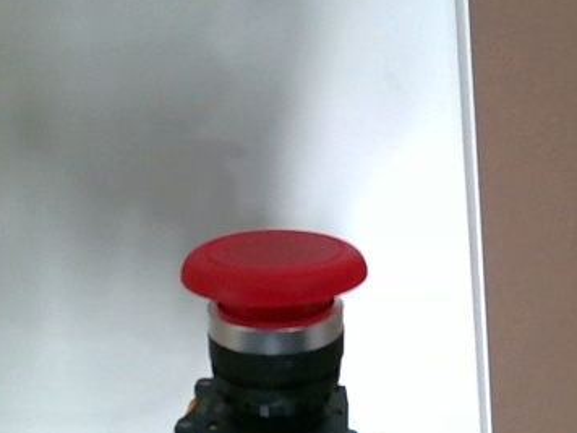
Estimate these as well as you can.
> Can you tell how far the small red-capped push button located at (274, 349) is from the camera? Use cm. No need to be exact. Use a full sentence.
Along the camera's viewing axis, the small red-capped push button located at (274, 349) is 12 cm out.
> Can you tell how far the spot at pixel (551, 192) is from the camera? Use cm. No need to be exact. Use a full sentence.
Along the camera's viewing axis, the spot at pixel (551, 192) is 38 cm out.
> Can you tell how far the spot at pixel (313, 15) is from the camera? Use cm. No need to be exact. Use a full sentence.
Along the camera's viewing axis, the spot at pixel (313, 15) is 24 cm out.
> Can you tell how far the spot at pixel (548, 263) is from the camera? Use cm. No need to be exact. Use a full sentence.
Along the camera's viewing axis, the spot at pixel (548, 263) is 39 cm out.
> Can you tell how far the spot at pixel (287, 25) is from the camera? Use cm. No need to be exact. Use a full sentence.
Along the camera's viewing axis, the spot at pixel (287, 25) is 24 cm out.
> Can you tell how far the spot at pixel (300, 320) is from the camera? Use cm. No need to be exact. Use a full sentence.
Along the camera's viewing axis, the spot at pixel (300, 320) is 12 cm out.
